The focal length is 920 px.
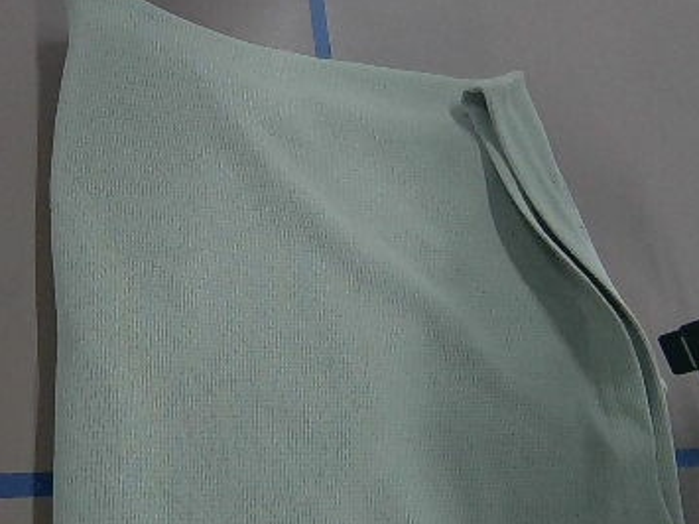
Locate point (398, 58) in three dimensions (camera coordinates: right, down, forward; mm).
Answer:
(29, -122, 556)

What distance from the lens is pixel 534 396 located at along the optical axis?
1.644 ft

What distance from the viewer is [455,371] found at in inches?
19.20

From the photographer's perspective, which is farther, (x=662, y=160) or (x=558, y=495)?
(x=662, y=160)

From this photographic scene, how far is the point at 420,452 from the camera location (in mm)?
460

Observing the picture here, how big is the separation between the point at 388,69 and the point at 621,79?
186mm

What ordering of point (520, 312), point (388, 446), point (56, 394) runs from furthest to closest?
point (520, 312), point (388, 446), point (56, 394)

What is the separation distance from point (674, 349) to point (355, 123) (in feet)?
0.69

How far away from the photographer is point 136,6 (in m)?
0.47

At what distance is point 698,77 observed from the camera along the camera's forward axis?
2.220 ft

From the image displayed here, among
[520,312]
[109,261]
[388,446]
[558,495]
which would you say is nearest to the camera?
[109,261]

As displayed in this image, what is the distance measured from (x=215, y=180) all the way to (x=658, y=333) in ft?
0.94

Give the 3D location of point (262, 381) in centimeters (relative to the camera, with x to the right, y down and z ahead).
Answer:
(-4.1, 5.7, 43.5)

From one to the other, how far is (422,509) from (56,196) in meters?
0.23

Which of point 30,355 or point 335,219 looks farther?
point 335,219

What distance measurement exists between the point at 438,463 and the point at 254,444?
0.10 m

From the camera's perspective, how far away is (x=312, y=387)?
445mm

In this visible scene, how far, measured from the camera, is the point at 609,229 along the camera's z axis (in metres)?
0.58

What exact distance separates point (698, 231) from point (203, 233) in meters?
0.34

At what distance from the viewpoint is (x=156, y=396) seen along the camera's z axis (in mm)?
406

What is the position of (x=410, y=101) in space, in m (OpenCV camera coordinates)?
(0.035, -0.094, 0.542)

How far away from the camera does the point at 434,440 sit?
0.47 metres

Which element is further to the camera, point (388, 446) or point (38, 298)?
point (388, 446)
